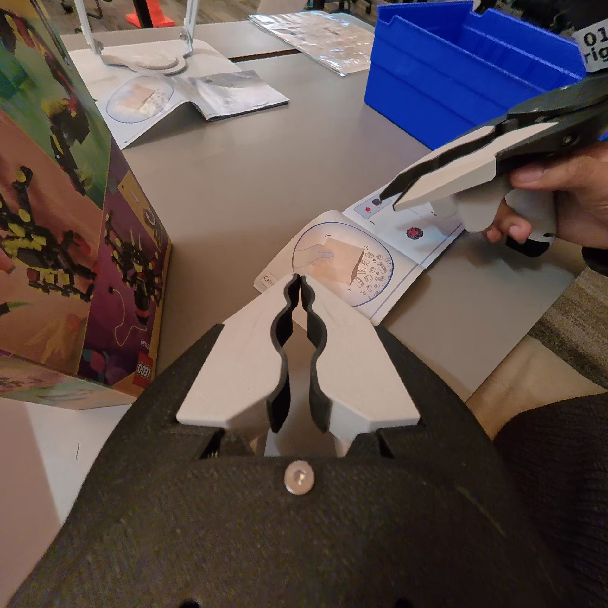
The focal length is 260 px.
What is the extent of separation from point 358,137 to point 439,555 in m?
0.425

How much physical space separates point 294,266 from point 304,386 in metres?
0.098

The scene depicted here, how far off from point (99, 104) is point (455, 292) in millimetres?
466

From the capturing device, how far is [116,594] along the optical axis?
0.037 meters

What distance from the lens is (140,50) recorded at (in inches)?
16.07

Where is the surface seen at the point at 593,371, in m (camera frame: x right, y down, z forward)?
(1.153, 0.268, 1.016)

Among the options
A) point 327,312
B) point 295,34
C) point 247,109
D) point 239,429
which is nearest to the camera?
point 239,429

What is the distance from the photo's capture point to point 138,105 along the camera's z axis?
30.7 centimetres

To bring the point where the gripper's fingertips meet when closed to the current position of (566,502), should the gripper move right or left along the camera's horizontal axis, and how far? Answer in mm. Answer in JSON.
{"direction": "right", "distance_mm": 158}

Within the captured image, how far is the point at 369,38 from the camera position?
0.565 metres

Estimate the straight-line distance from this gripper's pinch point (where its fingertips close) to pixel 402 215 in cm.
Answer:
19.1

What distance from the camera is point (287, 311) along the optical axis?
0.104 m

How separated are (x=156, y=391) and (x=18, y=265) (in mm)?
67

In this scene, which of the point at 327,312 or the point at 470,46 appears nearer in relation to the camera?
the point at 327,312

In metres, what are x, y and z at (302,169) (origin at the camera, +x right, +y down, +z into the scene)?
(-0.002, -0.162, 0.309)

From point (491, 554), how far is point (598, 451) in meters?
0.201

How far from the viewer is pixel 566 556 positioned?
13.9 centimetres

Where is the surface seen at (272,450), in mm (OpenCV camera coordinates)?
(-20, 93, 162)

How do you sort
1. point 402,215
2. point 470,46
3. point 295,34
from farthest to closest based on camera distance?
1. point 295,34
2. point 470,46
3. point 402,215

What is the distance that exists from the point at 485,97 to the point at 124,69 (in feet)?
1.596

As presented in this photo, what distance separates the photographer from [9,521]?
13.3 cm

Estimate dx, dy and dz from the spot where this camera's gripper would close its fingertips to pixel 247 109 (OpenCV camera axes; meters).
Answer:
(-0.080, -0.260, 0.207)

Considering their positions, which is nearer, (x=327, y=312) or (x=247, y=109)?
(x=327, y=312)

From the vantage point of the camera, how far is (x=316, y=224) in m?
0.231

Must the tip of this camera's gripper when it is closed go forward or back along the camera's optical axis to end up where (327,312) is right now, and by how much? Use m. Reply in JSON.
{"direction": "back", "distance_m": 0.049}

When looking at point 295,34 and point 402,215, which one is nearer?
point 402,215

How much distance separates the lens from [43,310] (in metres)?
0.093
